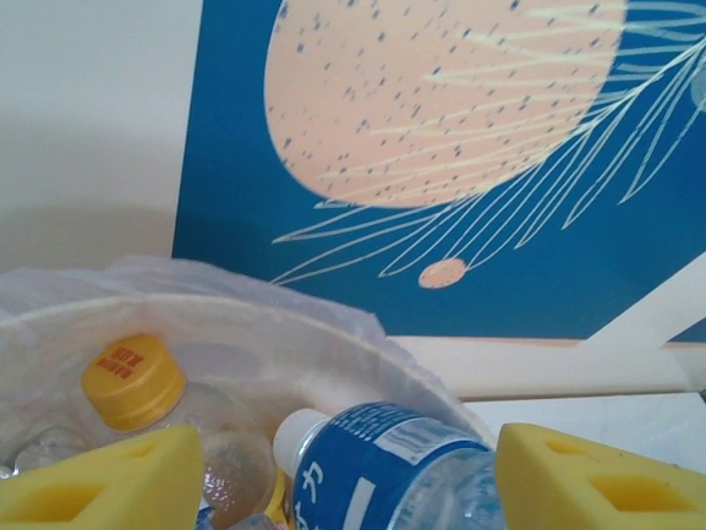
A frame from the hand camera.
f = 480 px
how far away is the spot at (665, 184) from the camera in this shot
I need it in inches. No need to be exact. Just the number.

13

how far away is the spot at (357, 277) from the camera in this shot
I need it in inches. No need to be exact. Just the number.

13

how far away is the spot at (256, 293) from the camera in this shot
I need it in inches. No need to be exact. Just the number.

7

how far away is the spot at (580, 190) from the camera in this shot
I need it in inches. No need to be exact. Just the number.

12

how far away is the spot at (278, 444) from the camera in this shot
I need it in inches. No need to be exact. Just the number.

8

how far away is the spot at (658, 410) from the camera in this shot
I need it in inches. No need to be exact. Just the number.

26

